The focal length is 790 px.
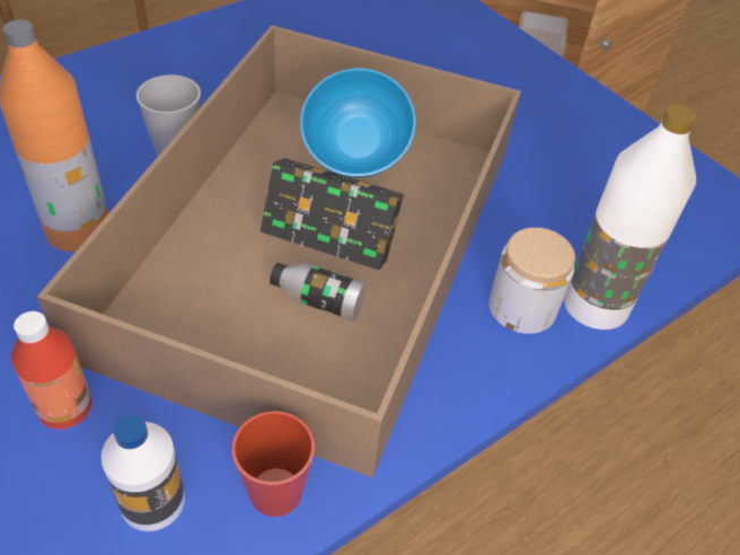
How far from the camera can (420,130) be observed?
1.269 m

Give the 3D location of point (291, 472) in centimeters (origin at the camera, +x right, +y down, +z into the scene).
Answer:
(-8.6, 21.3, 86.3)

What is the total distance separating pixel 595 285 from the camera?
98.5cm

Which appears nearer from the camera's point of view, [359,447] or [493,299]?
[359,447]

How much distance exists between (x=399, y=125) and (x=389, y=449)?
0.448 metres

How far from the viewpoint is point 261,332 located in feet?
3.247

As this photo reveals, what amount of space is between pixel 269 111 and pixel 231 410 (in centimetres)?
58.1

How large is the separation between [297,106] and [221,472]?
65.6cm

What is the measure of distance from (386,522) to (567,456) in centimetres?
42.5

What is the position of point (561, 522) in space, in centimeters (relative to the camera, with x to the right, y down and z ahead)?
(38.6, 49.5, 160.2)

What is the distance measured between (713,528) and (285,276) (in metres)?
1.133

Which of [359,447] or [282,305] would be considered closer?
[359,447]

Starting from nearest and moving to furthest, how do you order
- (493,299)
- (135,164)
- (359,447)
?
(359,447) < (493,299) < (135,164)

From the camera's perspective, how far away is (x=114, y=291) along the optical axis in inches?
39.47

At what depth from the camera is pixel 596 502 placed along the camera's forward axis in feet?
5.370

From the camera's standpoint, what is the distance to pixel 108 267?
97.1cm

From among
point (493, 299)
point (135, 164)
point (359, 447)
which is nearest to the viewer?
point (359, 447)

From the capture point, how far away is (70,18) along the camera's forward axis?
2.677 metres

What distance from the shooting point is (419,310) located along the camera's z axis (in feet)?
3.378

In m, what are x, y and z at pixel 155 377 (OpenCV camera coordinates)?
(-0.243, 0.113, 0.890)

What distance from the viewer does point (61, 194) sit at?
3.225ft

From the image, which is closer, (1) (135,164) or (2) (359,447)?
(2) (359,447)

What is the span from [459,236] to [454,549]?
831 mm
